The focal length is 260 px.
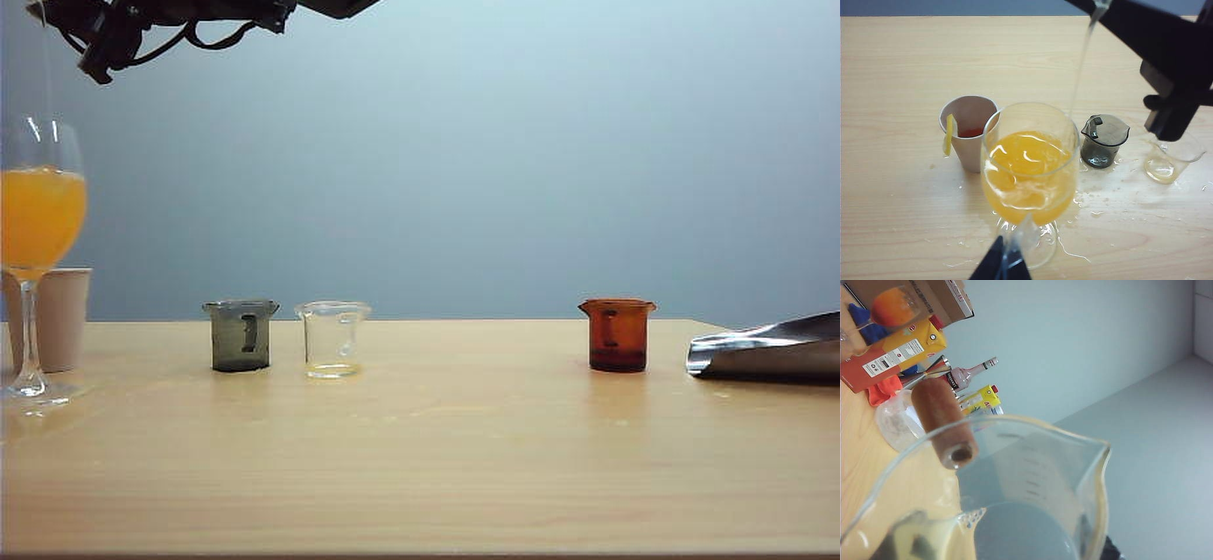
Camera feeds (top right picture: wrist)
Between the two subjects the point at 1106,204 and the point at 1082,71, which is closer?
the point at 1106,204

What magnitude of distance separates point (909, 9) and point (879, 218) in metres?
0.545

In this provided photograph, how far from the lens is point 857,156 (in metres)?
0.398

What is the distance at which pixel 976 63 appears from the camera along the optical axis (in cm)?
54.8

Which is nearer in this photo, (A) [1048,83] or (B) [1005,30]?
(A) [1048,83]

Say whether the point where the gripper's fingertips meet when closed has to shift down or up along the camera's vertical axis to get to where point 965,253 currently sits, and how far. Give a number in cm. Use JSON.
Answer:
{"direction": "down", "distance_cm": 9.6}

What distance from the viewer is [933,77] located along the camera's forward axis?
1.692 feet

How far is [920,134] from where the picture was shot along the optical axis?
0.429 metres

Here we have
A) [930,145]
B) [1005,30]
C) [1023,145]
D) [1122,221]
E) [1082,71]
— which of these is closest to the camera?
[1023,145]

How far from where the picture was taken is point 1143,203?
0.363m

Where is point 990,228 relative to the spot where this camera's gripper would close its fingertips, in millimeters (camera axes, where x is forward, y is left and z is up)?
(240, 42, -73)

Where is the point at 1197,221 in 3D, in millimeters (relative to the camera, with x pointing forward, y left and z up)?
(348, -217, -106)

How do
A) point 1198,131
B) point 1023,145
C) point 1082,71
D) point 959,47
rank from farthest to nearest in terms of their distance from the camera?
1. point 959,47
2. point 1082,71
3. point 1198,131
4. point 1023,145

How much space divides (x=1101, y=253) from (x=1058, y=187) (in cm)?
17.6

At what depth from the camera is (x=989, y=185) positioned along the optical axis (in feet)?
0.626

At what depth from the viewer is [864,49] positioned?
570 millimetres

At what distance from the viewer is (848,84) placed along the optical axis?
49.8cm

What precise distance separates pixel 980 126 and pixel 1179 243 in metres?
0.304

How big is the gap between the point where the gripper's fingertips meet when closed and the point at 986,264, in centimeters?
1.6

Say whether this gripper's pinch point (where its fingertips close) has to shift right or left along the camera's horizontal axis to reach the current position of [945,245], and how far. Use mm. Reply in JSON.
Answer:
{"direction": "left", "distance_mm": 94}

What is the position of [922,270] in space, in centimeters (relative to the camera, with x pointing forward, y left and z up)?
(30.3, 12.4, -14.8)

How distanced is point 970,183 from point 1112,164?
212mm

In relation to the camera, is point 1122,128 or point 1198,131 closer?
point 1122,128

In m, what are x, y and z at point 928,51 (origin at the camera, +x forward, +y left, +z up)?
(0.573, 0.222, 0.193)

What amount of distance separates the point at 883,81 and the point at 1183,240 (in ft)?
1.818

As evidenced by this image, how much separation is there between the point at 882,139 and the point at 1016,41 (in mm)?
353

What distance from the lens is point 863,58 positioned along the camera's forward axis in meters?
0.550
